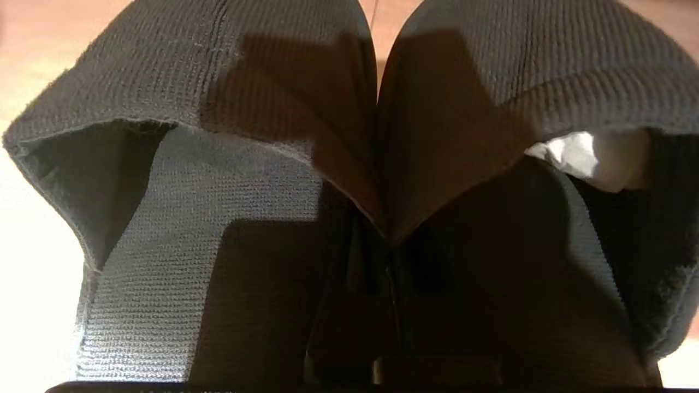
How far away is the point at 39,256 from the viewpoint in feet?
0.95

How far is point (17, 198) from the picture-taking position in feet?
0.93

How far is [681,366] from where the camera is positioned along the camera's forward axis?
0.971 feet

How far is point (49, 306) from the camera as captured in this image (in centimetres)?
29.5
